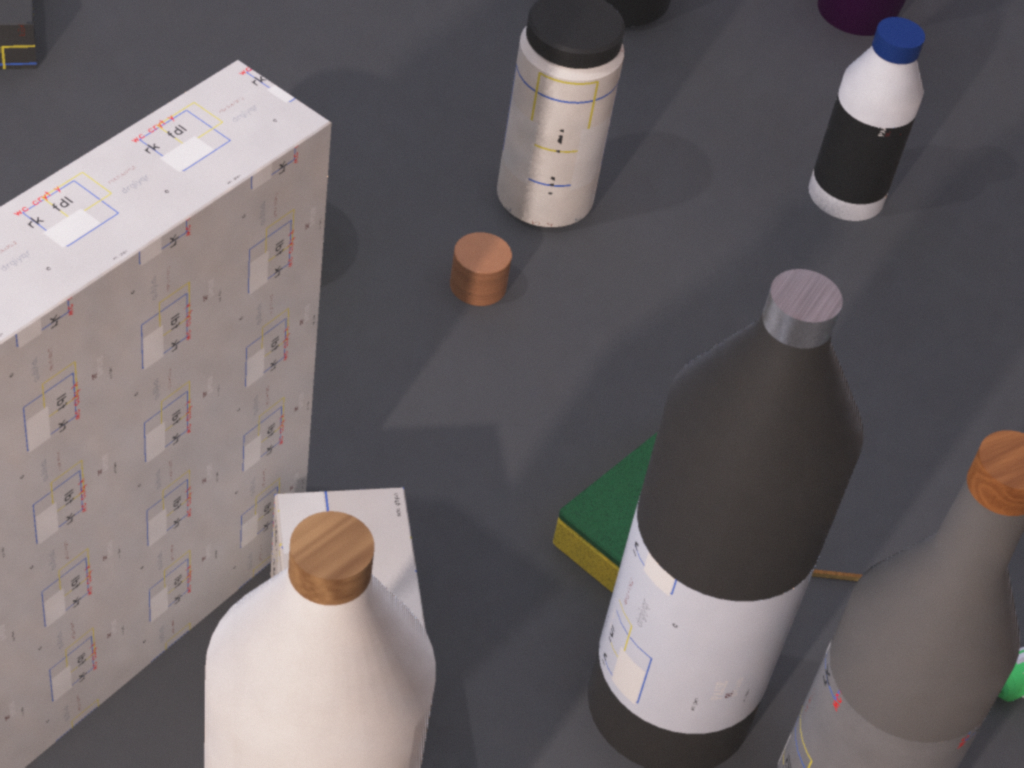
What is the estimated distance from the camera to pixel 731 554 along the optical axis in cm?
87.2

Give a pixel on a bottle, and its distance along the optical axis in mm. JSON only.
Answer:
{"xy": [727, 532], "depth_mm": 862}

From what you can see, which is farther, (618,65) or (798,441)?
(618,65)

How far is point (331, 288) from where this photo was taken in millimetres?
1208

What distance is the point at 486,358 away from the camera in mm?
1186

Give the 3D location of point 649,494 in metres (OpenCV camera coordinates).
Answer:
(0.062, 0.050, 0.896)

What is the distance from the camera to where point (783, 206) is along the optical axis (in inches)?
51.42

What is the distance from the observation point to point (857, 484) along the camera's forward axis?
1.16 m

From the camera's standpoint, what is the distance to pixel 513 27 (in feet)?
4.58

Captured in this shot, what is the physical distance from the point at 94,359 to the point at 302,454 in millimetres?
225

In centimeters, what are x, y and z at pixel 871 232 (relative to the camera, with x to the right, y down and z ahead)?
(23.6, -10.0, 130.0)

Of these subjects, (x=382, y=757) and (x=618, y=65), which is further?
(x=618, y=65)

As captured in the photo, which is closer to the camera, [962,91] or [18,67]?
[18,67]

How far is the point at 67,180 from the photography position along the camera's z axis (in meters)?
0.81

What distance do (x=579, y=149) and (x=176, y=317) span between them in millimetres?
426

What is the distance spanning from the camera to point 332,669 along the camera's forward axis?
0.71m

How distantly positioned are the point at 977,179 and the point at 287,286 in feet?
2.02

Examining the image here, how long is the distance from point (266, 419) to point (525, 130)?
0.32 m
